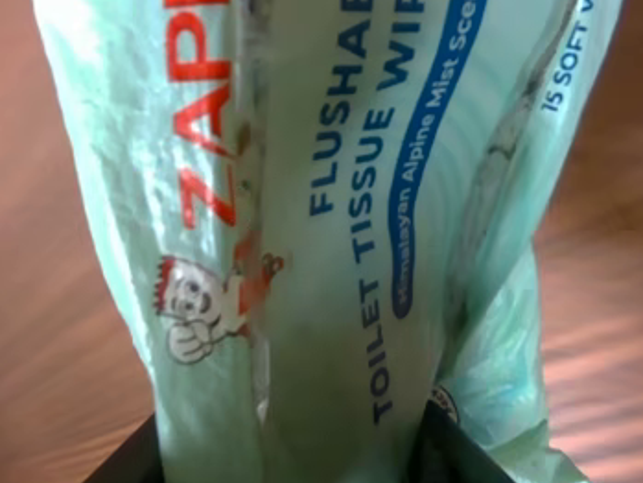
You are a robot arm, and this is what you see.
Identify whichever of point x=391, y=476 and point x=87, y=235 lies farther from the camera.
Answer:
point x=87, y=235
Looking at this photo, would you say point x=382, y=380 is nearer to the camera than point x=113, y=434?
Answer:
yep
How far is it from point x=391, y=476 over to point x=146, y=439?
Answer:
3.2 centimetres
